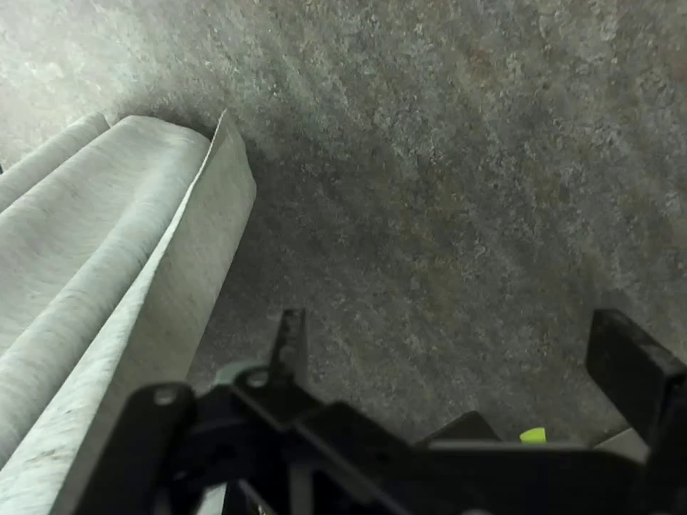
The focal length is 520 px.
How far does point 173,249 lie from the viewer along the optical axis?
0.617 metres

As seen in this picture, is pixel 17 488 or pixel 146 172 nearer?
pixel 17 488

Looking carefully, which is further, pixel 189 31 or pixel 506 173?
pixel 506 173

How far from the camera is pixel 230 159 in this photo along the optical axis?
1150 millimetres

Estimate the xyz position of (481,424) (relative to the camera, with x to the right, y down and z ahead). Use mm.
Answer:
(473, 572, 1795)

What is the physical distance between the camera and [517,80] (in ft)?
4.511

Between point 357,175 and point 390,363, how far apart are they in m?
0.653

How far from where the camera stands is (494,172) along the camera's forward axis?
1479 millimetres

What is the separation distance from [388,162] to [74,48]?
2.754ft

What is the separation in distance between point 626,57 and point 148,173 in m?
1.217

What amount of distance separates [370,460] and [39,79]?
1529mm

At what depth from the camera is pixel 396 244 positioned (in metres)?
1.556

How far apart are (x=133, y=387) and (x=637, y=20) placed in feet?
4.793

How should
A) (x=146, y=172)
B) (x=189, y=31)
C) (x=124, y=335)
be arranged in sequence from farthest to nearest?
(x=189, y=31) → (x=146, y=172) → (x=124, y=335)

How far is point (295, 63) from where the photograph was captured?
1.329 m

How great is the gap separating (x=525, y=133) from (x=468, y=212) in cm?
26.3

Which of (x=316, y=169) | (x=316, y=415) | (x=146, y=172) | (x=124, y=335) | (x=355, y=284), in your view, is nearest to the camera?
(x=316, y=415)

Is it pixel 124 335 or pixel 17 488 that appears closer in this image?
pixel 17 488

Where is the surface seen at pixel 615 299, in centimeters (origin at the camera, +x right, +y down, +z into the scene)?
(86.6, 13.3, 167.1)

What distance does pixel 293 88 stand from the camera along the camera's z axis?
1.354 metres

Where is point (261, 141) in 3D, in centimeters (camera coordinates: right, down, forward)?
(-22.0, -31.0, 140.8)

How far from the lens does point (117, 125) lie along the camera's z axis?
116.3 centimetres

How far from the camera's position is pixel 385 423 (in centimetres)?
184.5
